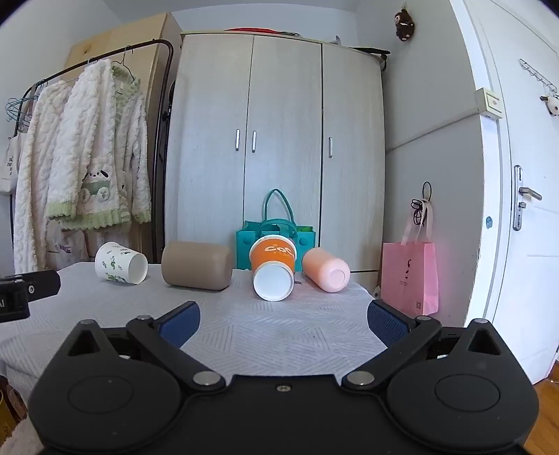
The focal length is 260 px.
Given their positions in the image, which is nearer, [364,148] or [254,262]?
[254,262]

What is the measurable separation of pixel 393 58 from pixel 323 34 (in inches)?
29.93

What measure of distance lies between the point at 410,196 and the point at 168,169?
1.06 meters

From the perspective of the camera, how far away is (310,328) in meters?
0.29

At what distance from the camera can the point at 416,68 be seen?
0.85 meters

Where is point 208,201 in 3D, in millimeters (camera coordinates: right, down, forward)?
(-312, -184, 1077)

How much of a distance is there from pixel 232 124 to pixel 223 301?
0.92 m

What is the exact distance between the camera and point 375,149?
3.882 feet

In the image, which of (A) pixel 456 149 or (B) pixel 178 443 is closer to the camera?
(B) pixel 178 443

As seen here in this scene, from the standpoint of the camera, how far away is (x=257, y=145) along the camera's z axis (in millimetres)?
1079

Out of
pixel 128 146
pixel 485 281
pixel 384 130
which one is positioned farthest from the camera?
pixel 384 130

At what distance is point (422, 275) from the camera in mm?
814

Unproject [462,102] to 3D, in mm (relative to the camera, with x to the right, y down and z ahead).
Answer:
(615, -481, 623)

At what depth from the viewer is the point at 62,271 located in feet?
1.28

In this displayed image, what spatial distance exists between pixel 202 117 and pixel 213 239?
1.791 feet

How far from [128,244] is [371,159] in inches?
48.03

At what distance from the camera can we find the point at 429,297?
795 mm

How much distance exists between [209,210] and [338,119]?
737 millimetres

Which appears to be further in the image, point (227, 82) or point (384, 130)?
point (384, 130)

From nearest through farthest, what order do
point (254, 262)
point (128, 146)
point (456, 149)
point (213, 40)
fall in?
point (254, 262), point (456, 149), point (128, 146), point (213, 40)

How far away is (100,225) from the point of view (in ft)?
2.33

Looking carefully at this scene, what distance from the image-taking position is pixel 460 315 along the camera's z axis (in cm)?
67.8

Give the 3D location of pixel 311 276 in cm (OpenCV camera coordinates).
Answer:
(5.4, 5.6, 45.4)
